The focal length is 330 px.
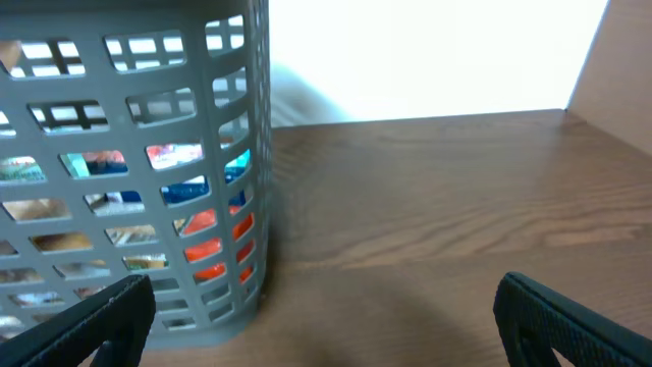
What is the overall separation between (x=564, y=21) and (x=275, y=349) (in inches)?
26.65

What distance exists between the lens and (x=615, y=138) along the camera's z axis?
0.544m

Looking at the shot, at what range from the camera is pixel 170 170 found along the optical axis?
0.149 metres

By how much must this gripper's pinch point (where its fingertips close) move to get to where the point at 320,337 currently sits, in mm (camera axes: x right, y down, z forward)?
(-2, 94, 177)

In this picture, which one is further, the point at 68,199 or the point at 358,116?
the point at 358,116

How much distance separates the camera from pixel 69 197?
0.149 meters

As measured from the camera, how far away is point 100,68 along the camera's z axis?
0.118 m

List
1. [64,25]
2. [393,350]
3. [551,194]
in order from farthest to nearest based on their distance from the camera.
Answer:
[551,194] → [393,350] → [64,25]

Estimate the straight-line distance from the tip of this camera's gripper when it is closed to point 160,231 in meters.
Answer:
0.112

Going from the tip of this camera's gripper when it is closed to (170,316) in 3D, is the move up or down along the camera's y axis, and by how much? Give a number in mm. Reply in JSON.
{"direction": "down", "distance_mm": 56}

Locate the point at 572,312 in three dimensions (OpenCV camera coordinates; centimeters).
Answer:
(5.1, 2.7, 6.7)

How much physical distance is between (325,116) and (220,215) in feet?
1.525

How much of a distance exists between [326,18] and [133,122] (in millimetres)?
467

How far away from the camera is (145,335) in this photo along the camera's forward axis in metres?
0.093

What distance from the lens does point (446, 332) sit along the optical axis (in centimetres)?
27.1

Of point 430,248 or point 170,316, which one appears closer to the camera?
point 170,316

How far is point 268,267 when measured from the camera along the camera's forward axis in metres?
0.337

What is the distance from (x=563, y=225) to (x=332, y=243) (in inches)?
10.41

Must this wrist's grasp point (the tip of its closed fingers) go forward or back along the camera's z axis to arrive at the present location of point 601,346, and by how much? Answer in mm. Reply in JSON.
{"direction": "back", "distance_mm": 36}

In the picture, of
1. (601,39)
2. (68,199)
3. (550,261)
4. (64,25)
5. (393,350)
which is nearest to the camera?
(64,25)

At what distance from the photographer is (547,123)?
595 mm

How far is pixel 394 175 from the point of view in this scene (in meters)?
0.472

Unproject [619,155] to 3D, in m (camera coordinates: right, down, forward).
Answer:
(0.451, -0.040, 0.497)

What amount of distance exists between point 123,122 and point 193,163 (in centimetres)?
3.3

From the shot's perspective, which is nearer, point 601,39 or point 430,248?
point 430,248

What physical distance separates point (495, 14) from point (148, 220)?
611 millimetres

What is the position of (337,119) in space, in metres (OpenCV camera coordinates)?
(0.028, -0.118, 0.627)
